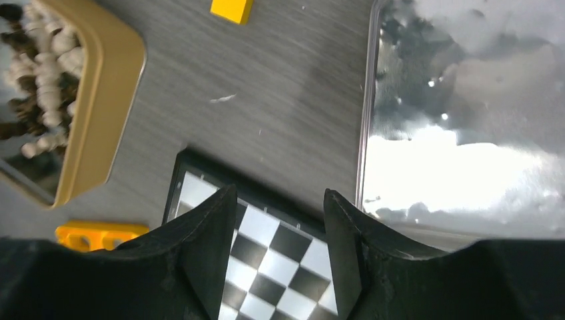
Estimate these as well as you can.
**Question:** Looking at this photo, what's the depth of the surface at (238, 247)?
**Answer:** about 10.7 in

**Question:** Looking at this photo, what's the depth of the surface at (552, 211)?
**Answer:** about 7.8 in

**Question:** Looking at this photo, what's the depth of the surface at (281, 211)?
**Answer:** about 9.7 in

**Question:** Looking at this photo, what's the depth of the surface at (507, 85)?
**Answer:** about 7.2 in

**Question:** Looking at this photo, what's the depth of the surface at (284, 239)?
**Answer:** about 10.0 in

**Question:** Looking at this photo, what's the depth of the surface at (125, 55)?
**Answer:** about 9.0 in

